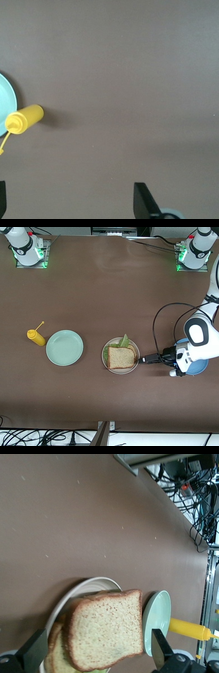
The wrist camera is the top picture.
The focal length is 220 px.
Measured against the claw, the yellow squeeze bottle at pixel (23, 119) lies left.
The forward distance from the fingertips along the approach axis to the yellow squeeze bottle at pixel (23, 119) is 0.293 m.
